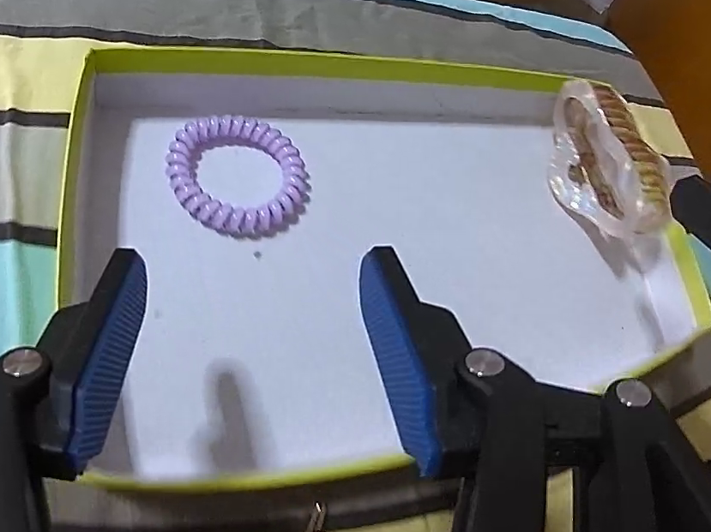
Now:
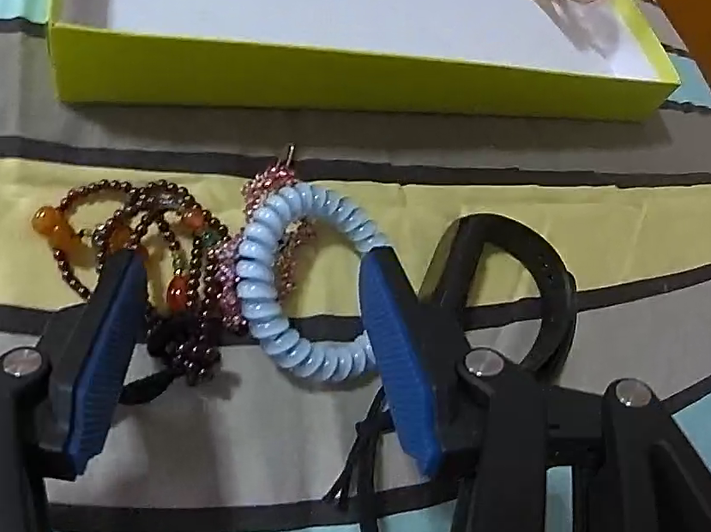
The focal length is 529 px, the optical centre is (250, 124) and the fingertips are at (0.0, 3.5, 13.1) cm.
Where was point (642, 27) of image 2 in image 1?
[684, 249]
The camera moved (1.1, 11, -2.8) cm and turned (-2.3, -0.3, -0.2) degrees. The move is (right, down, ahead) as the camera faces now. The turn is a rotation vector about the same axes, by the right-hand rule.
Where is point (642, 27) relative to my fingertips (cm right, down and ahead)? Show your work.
Same point in image 1: (684, 249)
Lens distortion: too large to triangulate
Depth by eye: about 22.0 cm
Right of the camera: about 20.8 cm
Down from the camera: about -5.1 cm
From the fingertips = (right, down, depth) - fingertips = (20.8, -5.1, 22.0) - (0.0, 3.5, 13.1) = (20.8, -8.6, 8.9) cm
Is that point where the fingertips would close? no
